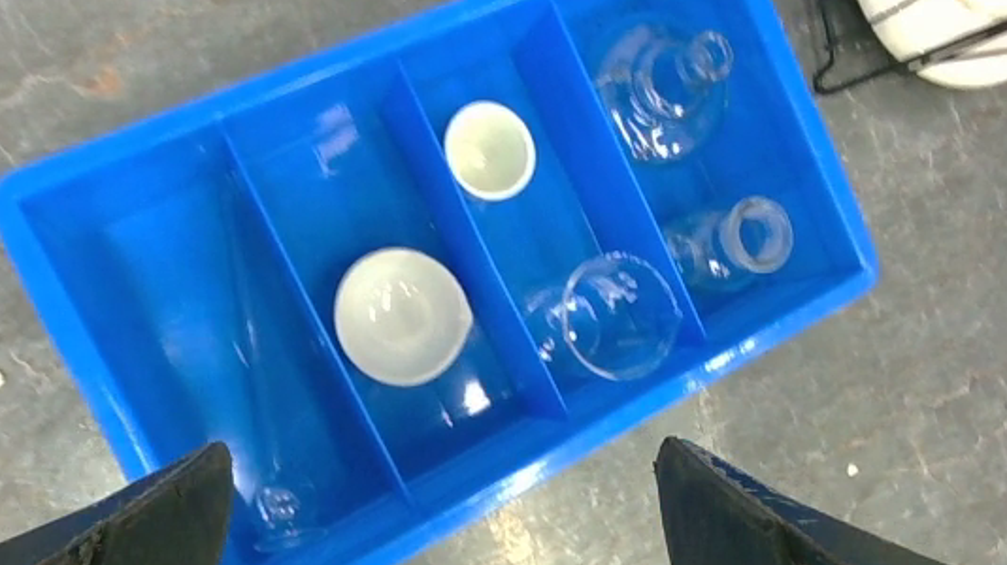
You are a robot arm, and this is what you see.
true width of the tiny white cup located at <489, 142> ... 4.2 cm
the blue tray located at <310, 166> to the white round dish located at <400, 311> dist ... 8.8 cm
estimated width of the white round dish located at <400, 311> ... 6.6 cm
